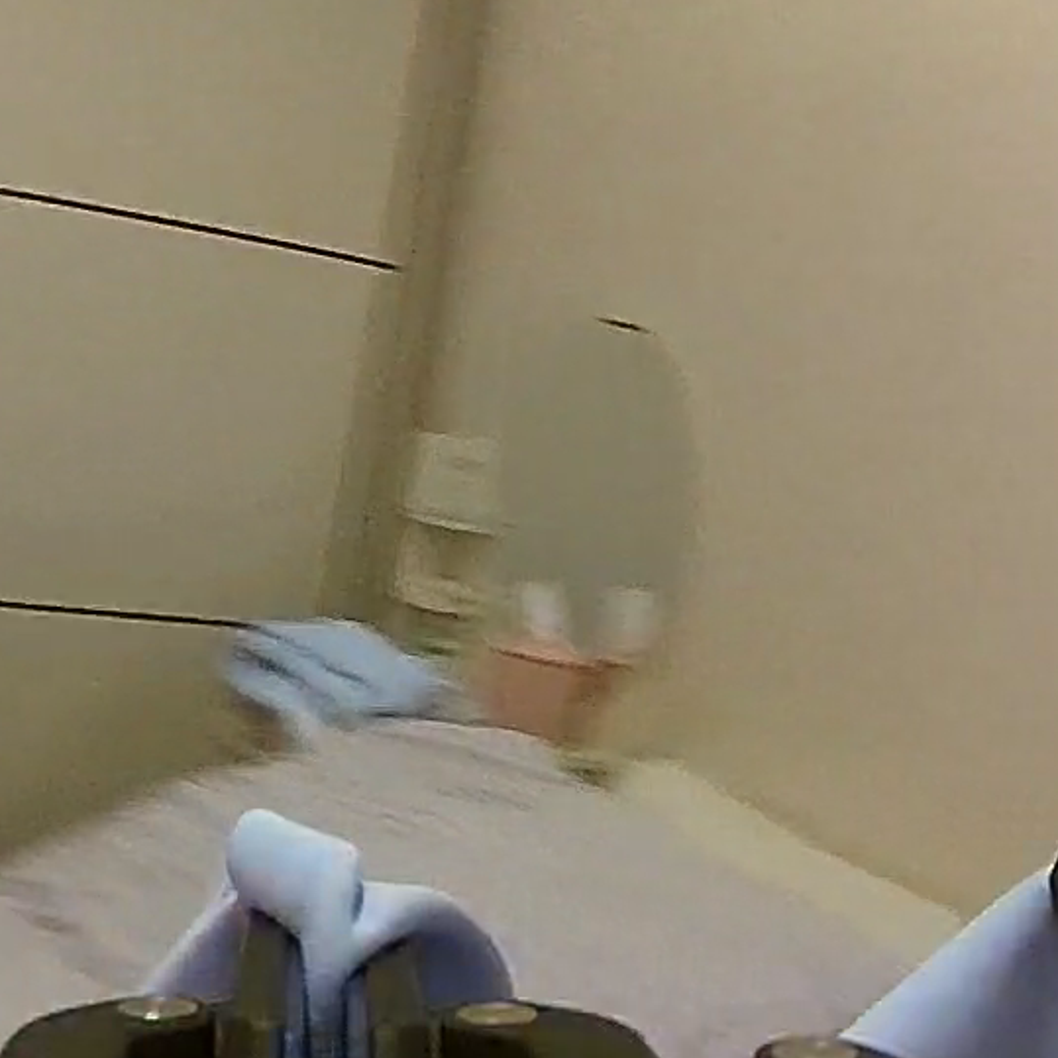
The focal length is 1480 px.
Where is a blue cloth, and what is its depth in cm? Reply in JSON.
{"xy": [324, 674], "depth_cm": 195.0}
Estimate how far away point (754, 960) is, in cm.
111.2
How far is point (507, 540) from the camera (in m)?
2.169
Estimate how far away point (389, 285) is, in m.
2.295
